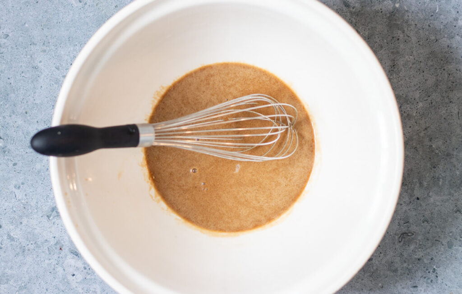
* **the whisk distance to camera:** 513 mm
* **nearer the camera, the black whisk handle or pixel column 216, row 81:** The black whisk handle
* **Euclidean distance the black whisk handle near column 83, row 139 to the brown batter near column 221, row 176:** 174 mm
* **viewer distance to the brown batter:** 554 mm
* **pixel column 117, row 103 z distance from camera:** 519 mm
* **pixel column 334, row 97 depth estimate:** 518 mm
